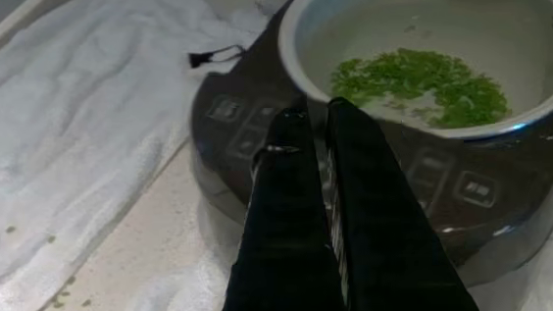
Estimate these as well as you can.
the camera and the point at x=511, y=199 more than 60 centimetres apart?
No.
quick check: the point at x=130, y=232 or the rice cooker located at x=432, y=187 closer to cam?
The rice cooker located at x=432, y=187 is closest.
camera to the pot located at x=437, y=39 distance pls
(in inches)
Roughly 23.0 inches.
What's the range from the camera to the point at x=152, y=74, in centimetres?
I'd say 74.1 centimetres.
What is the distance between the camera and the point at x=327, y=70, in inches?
Roughly 22.5 inches from the viewpoint.
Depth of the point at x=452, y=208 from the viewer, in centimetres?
Close to 34.6 centimetres.
